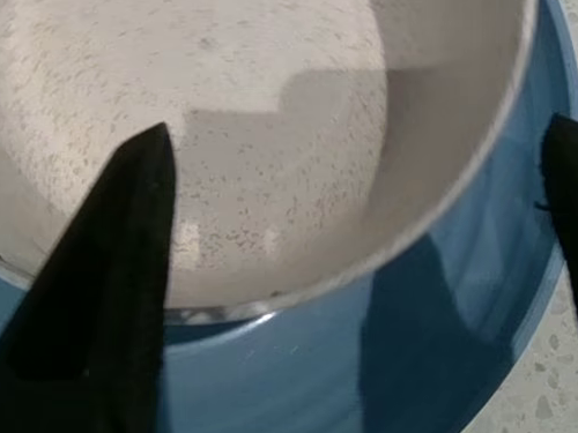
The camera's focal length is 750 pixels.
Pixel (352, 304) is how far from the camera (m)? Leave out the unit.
0.171
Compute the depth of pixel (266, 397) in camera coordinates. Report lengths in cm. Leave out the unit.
16.3
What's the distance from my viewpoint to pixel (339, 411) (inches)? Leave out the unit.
6.3
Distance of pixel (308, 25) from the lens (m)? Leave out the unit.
0.188
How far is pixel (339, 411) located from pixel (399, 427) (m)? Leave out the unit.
0.013
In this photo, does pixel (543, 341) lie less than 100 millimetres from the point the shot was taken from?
no
